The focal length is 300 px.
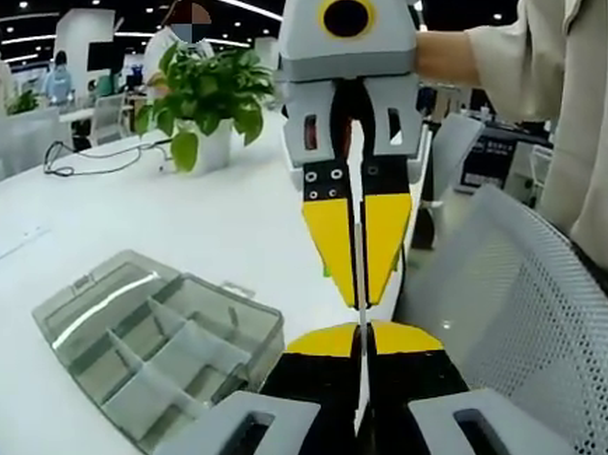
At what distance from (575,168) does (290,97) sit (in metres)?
0.200

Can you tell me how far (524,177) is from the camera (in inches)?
76.88

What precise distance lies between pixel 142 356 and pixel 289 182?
49.8cm

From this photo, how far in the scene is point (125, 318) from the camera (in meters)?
0.214

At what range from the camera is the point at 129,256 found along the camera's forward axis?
1.041ft

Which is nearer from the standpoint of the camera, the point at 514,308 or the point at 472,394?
the point at 472,394

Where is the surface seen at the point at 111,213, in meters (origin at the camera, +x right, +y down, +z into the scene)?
(-0.369, -0.013, 0.474)

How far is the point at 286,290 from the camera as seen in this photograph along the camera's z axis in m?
0.335

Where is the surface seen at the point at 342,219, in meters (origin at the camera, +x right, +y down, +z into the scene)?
(0.016, -0.004, 0.125)

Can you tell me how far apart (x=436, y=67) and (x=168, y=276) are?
1.117 feet

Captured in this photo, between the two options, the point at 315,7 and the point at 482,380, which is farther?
the point at 482,380

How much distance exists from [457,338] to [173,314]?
22.5 centimetres

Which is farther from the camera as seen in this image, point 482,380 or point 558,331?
point 482,380

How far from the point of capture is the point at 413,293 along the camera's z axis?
0.991 ft

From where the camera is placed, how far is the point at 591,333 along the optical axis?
0.084 m

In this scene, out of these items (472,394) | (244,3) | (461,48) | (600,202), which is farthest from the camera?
(244,3)

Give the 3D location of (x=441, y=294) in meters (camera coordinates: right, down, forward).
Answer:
(0.124, 0.065, 0.247)

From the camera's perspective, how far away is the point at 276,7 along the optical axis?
4.332m

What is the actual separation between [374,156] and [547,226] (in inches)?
5.46

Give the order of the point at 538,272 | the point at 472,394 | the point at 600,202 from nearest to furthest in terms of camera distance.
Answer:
the point at 472,394
the point at 600,202
the point at 538,272

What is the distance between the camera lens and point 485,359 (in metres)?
0.157

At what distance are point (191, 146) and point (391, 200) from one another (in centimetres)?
60.8

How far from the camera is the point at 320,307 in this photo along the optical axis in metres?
0.311
